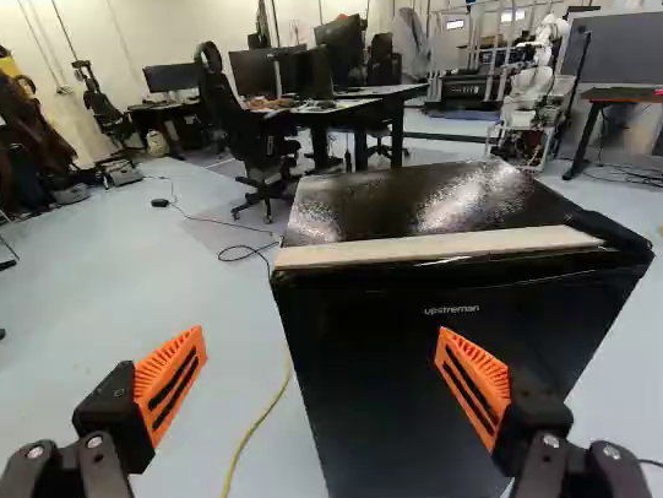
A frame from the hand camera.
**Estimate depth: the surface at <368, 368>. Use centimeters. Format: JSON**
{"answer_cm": 45.1}

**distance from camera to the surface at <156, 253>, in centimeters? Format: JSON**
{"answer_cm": 219.5}

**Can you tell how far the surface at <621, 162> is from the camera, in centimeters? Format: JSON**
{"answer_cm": 262.7}

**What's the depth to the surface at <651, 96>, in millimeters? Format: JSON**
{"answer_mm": 2106}

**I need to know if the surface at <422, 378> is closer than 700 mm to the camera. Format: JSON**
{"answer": true}

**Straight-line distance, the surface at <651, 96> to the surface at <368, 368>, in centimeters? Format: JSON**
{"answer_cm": 299.2}

